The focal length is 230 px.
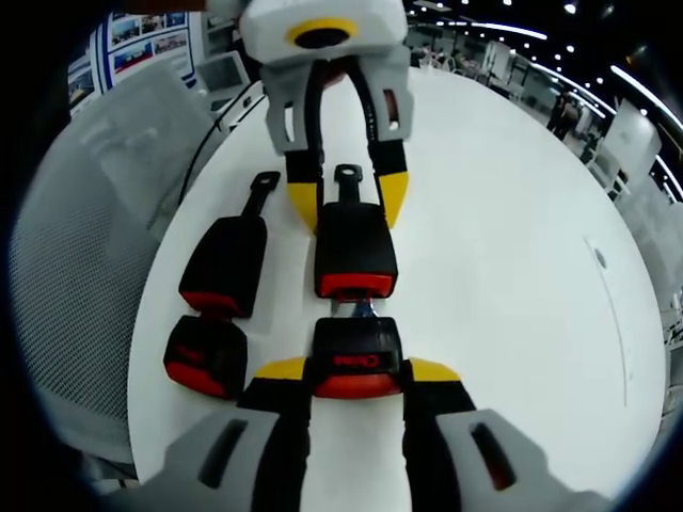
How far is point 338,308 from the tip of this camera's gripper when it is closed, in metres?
0.037

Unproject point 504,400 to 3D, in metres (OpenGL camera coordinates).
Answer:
(0.116, -0.105, -0.113)

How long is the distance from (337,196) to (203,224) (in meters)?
0.134

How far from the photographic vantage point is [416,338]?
0.140m

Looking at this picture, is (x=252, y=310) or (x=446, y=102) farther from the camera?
(x=446, y=102)

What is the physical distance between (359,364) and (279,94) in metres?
0.161

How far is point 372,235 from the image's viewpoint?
0.486 ft

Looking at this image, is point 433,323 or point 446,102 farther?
point 446,102

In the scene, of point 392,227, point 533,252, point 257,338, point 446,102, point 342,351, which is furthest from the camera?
point 446,102

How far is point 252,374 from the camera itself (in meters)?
0.121

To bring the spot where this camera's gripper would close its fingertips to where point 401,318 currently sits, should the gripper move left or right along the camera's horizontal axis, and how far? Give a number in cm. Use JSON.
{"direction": "right", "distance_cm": 3.3}

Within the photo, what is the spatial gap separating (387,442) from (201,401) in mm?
124

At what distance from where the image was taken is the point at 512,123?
48.0 centimetres

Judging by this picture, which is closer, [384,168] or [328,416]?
[328,416]

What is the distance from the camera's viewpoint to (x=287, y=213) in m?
0.193

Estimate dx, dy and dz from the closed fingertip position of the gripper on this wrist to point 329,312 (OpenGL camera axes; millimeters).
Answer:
(-16, 27, -22)

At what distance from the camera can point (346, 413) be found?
11.3 centimetres

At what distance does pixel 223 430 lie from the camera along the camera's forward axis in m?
0.046

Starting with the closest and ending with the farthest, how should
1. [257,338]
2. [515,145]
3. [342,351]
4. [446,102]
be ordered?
[342,351]
[257,338]
[515,145]
[446,102]

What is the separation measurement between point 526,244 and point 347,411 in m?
0.240

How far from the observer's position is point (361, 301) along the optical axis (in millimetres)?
141

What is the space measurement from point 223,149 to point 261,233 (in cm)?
20.6

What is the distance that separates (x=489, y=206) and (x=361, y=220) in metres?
0.170

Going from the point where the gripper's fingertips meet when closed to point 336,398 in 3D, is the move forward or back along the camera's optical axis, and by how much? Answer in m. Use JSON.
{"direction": "back", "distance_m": 0.022}

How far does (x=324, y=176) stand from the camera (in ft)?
0.736

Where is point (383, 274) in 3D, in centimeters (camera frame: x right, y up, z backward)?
(2.1, -0.9, -13.2)

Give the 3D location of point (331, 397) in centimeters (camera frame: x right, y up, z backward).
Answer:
(-0.9, -7.2, -10.3)
